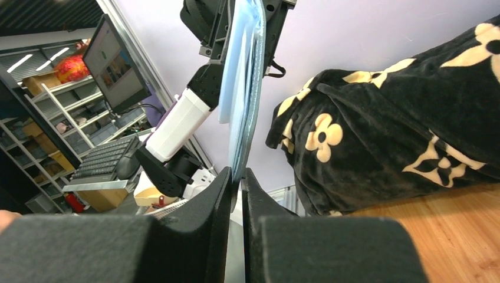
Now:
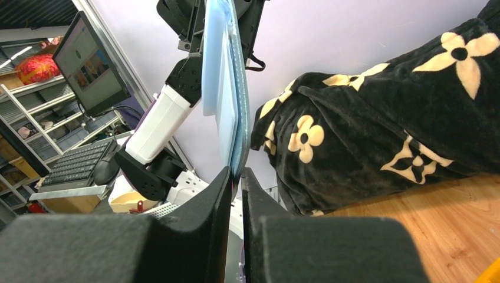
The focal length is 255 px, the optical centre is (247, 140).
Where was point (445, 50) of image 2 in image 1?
[479, 43]
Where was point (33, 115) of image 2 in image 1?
[69, 111]
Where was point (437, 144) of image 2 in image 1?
[466, 145]
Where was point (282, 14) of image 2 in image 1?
[301, 10]
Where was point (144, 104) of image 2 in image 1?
[165, 102]
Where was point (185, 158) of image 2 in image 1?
[204, 155]
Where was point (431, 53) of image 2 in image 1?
[463, 47]
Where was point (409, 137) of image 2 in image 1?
[435, 137]
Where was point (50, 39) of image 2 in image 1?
[84, 40]
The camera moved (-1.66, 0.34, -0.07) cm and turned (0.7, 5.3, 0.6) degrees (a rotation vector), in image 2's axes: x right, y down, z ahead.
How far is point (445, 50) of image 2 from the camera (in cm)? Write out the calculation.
In image 1: (479, 43)
Lens distortion: small
Corrected for the turn = (479, 43) rotated by (-0.7, -5.3, -0.6) degrees = (437, 51)
Shift in x = 437 - 445 = -8 px, too small to triangulate
Depth by eye ≈ 53.0 cm
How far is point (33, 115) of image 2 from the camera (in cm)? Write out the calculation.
In image 1: (69, 111)
Lens distortion: small
Corrected for the turn = (69, 111) rotated by (-0.7, -5.3, -0.6) degrees = (31, 114)
Shift in x = 31 - 33 = -2 px, too small to triangulate
Depth by eye ≈ 352.0 cm
